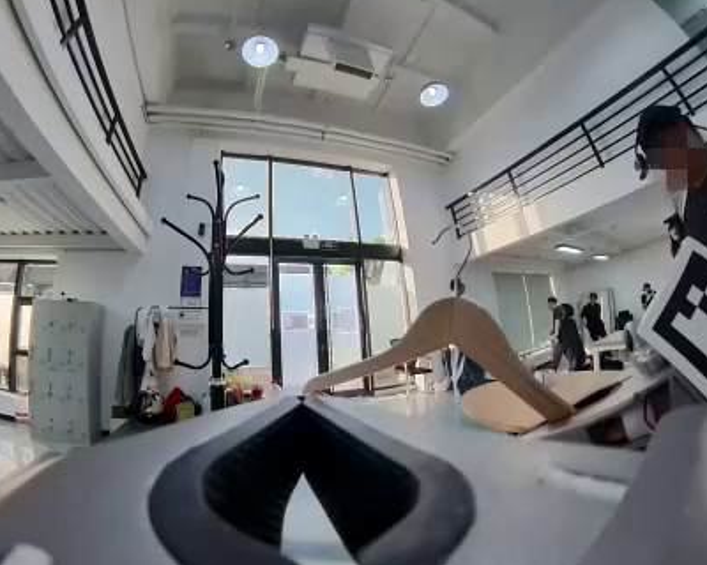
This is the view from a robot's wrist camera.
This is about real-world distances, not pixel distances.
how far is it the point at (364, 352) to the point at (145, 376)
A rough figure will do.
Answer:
about 3.2 m
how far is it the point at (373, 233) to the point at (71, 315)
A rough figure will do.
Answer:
about 4.7 m
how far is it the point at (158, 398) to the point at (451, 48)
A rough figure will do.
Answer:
about 6.7 m
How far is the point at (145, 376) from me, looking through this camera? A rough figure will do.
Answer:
about 2.4 m
